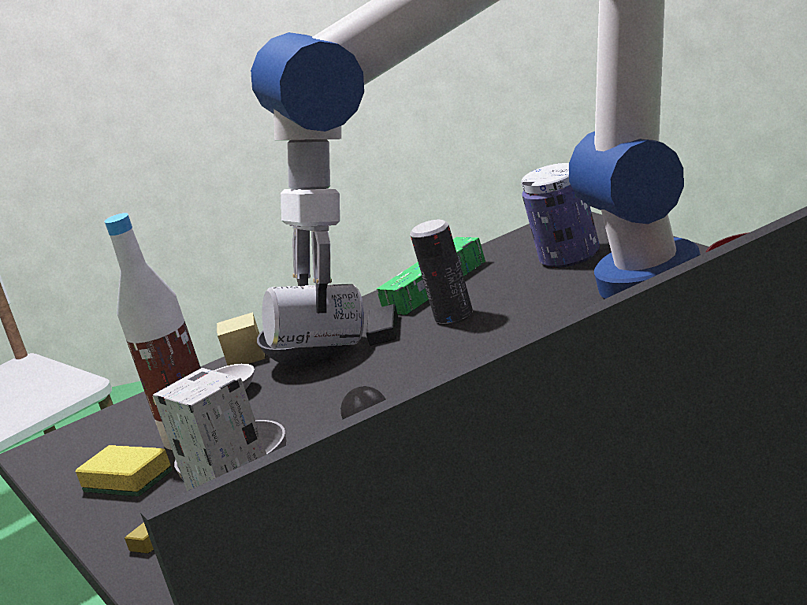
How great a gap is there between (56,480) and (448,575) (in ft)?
2.691

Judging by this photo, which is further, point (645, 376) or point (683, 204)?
point (683, 204)

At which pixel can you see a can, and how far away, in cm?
[441, 272], 236.5 cm

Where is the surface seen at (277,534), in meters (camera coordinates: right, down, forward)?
(-0.107, 0.197, 1.522)

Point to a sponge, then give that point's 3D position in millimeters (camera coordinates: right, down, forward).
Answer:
(124, 470), at (-335, 202, 2156)

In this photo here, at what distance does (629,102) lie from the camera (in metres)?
2.227

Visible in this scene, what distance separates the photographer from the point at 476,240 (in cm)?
257.1

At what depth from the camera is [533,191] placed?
2.447 metres

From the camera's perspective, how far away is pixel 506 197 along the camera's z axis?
467.5 centimetres

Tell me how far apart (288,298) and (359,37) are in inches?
12.60

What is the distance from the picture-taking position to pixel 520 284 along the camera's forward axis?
2463 mm

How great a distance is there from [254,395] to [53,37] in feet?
8.363

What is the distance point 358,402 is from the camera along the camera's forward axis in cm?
210.9

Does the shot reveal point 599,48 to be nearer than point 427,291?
Yes

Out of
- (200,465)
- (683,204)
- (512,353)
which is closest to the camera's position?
(512,353)

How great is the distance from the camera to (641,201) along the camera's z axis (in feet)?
7.351

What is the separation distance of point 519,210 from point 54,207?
4.116 feet

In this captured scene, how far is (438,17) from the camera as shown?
213.5 centimetres

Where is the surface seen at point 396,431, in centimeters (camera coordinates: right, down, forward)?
(-0.6, 11.1, 155.2)
